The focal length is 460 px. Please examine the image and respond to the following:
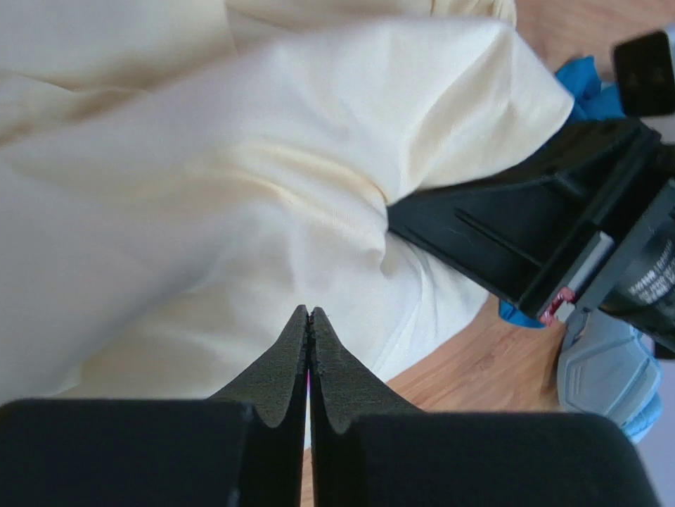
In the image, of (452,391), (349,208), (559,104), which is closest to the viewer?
(349,208)

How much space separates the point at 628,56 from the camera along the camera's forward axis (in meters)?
0.246

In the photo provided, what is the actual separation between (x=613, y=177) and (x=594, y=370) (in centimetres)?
37.2

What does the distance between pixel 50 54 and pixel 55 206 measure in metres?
0.044

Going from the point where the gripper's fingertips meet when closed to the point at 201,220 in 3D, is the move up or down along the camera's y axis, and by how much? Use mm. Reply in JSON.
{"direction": "up", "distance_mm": 32}

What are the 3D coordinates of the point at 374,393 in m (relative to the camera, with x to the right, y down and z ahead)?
(0.007, 0.025, 0.083)

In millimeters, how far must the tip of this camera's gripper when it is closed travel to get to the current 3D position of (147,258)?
57

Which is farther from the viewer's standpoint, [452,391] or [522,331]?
[522,331]

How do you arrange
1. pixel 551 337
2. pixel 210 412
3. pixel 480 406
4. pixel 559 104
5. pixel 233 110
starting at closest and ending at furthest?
pixel 210 412 < pixel 233 110 < pixel 559 104 < pixel 480 406 < pixel 551 337

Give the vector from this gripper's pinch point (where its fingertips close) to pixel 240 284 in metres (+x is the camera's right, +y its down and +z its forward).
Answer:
(-0.027, -0.009, 0.021)

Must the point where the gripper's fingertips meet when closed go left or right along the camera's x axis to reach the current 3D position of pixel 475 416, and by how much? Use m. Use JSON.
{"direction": "right", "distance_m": 0.020}

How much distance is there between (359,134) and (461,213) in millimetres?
71

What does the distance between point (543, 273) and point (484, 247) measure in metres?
0.029

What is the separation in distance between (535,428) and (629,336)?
0.561m

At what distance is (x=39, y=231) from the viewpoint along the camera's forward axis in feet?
0.429

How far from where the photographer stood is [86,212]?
13.8 centimetres

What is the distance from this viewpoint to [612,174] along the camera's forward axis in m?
0.210

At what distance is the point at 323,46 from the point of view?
0.167 meters

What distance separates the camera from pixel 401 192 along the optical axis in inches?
8.59

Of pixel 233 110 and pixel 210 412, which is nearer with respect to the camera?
pixel 210 412

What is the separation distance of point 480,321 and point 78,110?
32.8 centimetres

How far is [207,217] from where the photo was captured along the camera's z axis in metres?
0.157

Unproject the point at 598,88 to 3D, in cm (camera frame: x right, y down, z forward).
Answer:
(23.0, -14.6, 41.6)

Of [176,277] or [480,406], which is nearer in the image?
[176,277]

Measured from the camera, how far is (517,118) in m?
0.217

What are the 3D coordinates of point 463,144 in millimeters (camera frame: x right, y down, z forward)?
(58, -51, 216)

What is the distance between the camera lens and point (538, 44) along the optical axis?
0.336 metres
